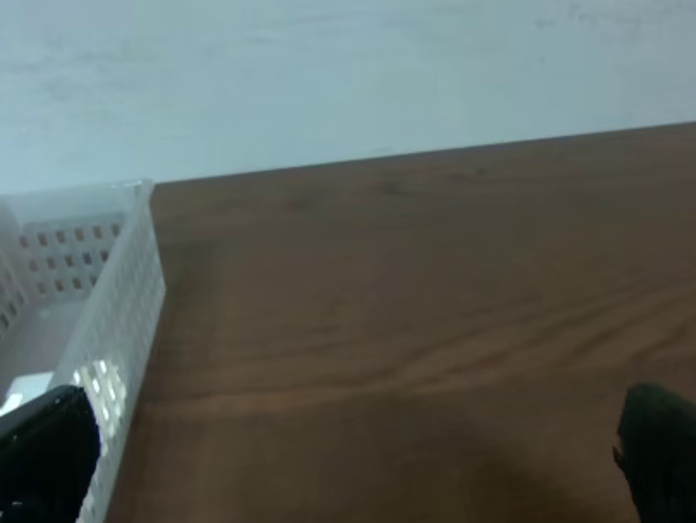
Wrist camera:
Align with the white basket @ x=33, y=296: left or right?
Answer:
left
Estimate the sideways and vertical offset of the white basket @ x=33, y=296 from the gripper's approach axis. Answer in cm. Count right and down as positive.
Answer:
(-24.2, 15.4)
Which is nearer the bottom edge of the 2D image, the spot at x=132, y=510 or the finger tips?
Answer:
the spot at x=132, y=510
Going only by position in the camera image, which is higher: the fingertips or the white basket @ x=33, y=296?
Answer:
the white basket @ x=33, y=296
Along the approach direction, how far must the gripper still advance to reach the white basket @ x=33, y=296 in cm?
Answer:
28.9
